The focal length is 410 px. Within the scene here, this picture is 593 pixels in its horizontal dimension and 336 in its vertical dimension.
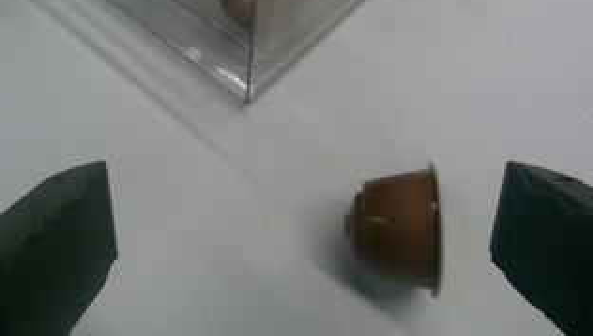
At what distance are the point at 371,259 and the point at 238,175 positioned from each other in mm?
74

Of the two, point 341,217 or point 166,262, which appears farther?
point 341,217

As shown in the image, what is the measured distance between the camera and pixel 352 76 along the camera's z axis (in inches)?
9.32

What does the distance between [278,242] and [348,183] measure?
47 millimetres

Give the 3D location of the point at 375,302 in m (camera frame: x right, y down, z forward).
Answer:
(0.033, 0.058, 0.182)

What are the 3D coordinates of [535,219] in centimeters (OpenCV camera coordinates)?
(4.5, 1.0, 8.2)

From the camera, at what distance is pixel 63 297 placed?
0.228 feet

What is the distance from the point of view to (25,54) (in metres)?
0.211

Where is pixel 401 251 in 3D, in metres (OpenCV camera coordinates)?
(0.038, 0.031, 0.156)

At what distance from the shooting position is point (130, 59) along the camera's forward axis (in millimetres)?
219

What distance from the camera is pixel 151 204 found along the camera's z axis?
0.607 ft

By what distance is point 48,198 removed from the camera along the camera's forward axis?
0.231 feet

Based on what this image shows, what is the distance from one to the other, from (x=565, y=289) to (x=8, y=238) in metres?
0.094

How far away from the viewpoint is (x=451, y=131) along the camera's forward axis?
229mm

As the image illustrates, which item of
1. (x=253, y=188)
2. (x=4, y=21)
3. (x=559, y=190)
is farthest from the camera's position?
(x=4, y=21)

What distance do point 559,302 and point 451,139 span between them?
6.16 inches

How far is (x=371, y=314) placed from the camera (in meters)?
0.179

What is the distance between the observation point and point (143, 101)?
209 mm

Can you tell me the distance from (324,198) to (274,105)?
5.8cm

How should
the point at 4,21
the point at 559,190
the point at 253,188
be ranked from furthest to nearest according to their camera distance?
the point at 4,21 → the point at 253,188 → the point at 559,190

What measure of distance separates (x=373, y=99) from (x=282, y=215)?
8.7cm

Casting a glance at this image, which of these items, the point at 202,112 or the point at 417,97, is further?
the point at 417,97

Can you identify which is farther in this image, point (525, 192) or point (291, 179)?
point (291, 179)
